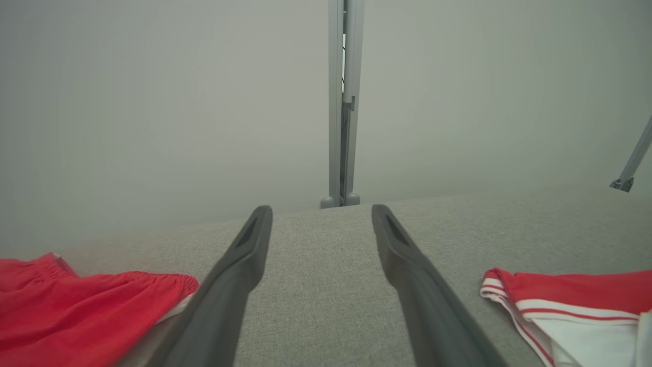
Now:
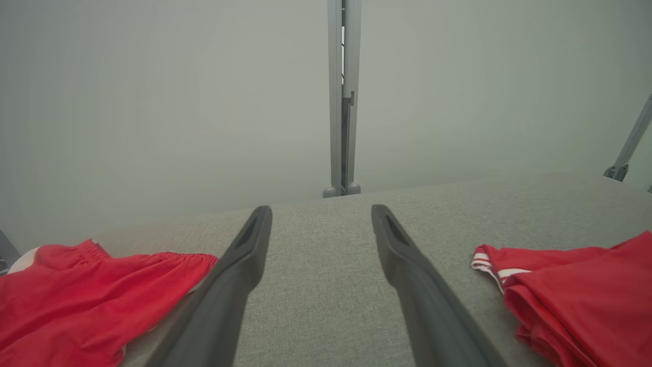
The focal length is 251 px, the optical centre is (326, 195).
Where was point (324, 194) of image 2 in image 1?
[321, 205]
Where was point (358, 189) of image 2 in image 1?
[358, 200]
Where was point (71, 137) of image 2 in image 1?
[51, 139]
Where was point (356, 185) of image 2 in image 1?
[355, 195]
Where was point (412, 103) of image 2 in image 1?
[415, 110]
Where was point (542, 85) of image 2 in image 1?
[548, 95]
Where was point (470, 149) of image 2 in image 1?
[474, 159]
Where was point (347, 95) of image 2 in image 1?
[347, 99]
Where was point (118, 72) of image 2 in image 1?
[104, 70]
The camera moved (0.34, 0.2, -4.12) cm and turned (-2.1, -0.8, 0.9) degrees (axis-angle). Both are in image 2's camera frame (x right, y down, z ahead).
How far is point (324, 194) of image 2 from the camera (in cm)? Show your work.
In image 1: (321, 205)
Lens distortion: small
Without the rotation = (321, 205) rotated by (2.1, 0.8, -0.9) degrees = (325, 196)
Parallax in y = 196 - 194 = 2 px, too small to triangulate
Depth ≈ 75.1 cm
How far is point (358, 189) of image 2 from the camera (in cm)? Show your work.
In image 1: (358, 200)
Lens distortion: small
Without the rotation = (358, 200) rotated by (2.1, 0.8, -0.9) degrees = (362, 190)
Parallax in x = 362 - 358 = 4 px, too small to triangulate
Depth ≈ 77.3 cm
